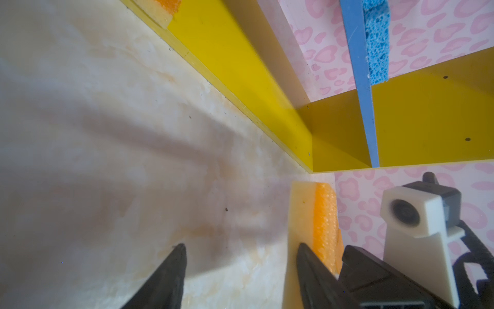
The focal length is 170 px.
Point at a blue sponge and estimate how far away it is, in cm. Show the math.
Location: (376, 15)
Edges: (366, 42), (389, 41)
Size in the image = sqrt((389 - 366)**2 + (42 - 41)**2) = 23 px
Physical size ~ 1.8 cm
Distance from the camera = focal length * physical size / size in the image = 170 * 1.8 / 23 = 13.3 cm
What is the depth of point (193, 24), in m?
0.171
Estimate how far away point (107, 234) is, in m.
0.108
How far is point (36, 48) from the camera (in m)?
0.093
